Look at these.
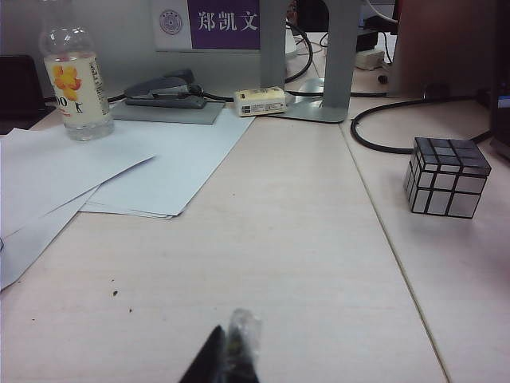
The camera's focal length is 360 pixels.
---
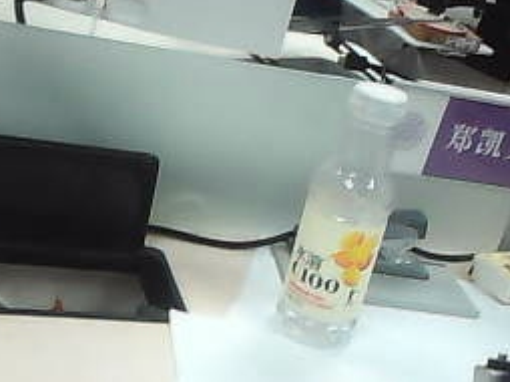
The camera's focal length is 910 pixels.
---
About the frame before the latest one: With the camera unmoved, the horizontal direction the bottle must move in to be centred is right.
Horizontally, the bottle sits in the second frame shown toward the right.
